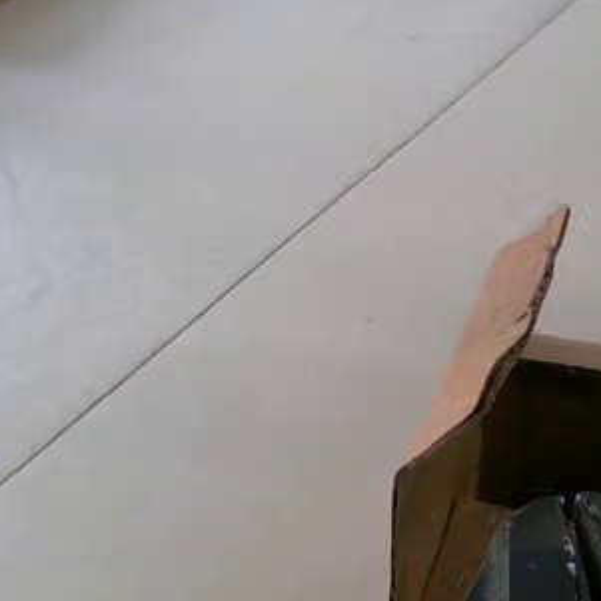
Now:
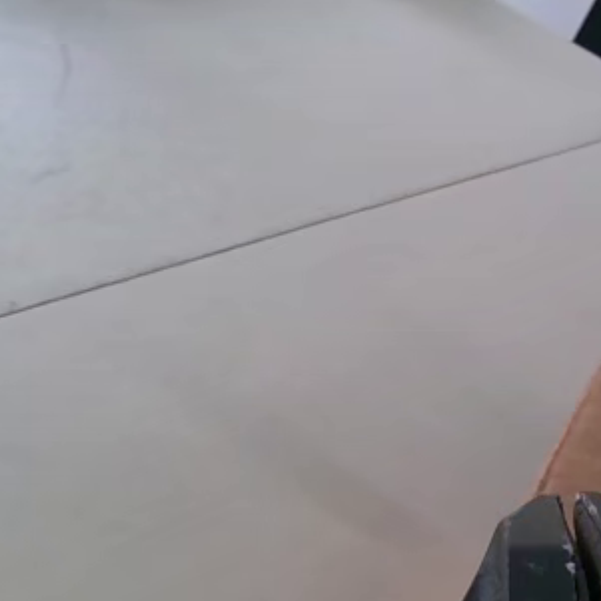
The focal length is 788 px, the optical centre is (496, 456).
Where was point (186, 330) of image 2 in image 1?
[201, 399]
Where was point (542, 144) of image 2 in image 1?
[463, 78]
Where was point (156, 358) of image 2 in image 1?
[185, 434]
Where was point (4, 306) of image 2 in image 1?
[48, 433]
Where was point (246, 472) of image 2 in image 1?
[292, 510]
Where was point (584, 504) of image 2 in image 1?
on the gripper
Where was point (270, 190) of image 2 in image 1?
[228, 233]
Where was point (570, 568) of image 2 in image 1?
on the gripper
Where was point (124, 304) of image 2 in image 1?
[142, 394]
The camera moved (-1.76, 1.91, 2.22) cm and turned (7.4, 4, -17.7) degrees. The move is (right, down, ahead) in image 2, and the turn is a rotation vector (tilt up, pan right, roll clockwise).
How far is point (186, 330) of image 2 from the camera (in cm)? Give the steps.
Same point in image 1: (201, 399)
Lens distortion: small
Corrected for the turn = (201, 399) rotated by (-7.4, -4, 17.7) degrees = (157, 402)
Parallax in y = 402 - 330 = 72 px
Pixels from centre = 402 - 456 = -54 px
Depth = (focal length * move down - pixels from centre * move ahead) / parallax = (788 * 1.91 - (-54) * 2.22) / 72 = (1505.08 - (-119.88)) / 72 = 1624.96 / 72 = 22.6 cm
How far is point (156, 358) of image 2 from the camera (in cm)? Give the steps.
Same point in image 1: (185, 434)
Lens distortion: small
Corrected for the turn = (185, 434) rotated by (-7.4, -4, 17.7) degrees = (128, 430)
Parallax in y = 430 - 358 = 72 px
Pixels from centre = 430 - 456 = -26 px
Depth = (focal length * move down - pixels from centre * move ahead) / parallax = (788 * 1.91 - (-26) * 2.22) / 72 = (1505.08 - (-57.72)) / 72 = 1562.8 / 72 = 21.7 cm
